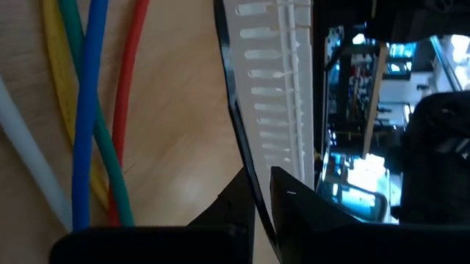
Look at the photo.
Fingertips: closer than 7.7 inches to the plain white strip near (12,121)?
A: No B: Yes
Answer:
B
